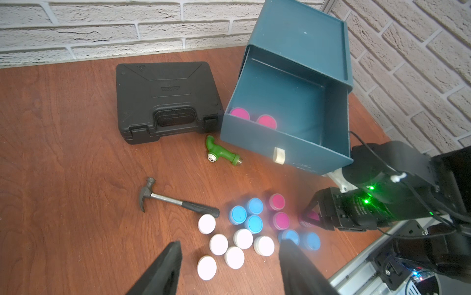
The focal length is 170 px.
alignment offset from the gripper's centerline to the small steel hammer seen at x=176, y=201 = 12 cm to the left, then 16 cm down
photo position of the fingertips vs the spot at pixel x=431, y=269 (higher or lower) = higher
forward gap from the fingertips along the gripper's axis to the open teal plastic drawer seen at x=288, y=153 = 15 cm
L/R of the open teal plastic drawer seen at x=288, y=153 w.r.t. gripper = right
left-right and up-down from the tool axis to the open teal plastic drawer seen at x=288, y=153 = 8 cm to the right, then 2 cm down
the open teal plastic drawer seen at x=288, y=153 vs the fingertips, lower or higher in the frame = higher
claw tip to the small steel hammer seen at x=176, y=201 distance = 29 cm
